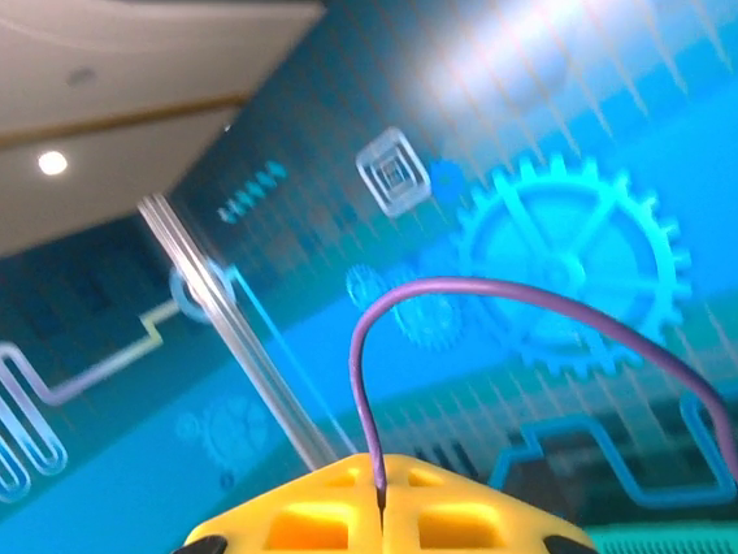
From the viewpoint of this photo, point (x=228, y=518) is 6.8 cm away.
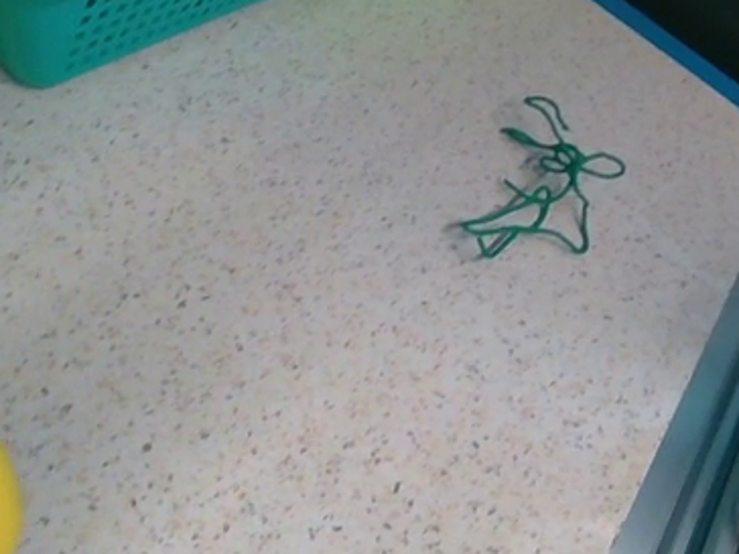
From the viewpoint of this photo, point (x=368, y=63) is 52.1 cm away.
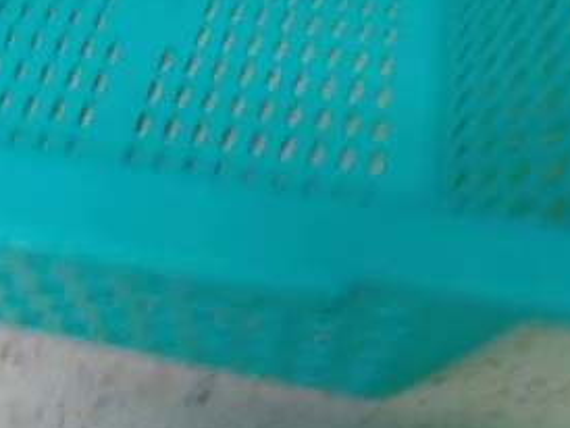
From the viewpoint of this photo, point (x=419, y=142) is 25.0 cm away.
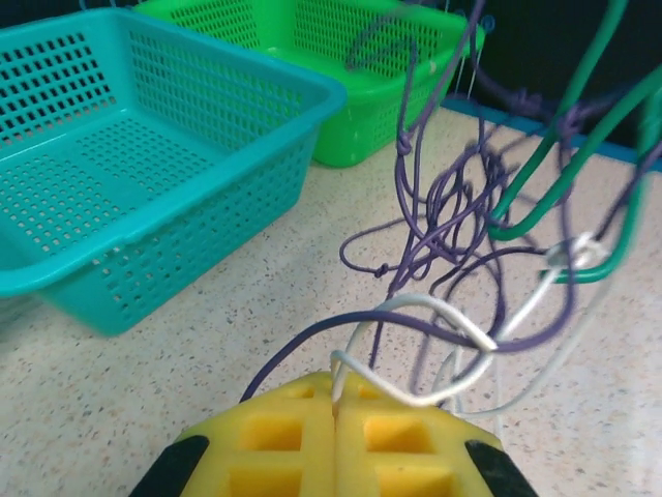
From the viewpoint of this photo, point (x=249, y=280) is 30.7 cm away.
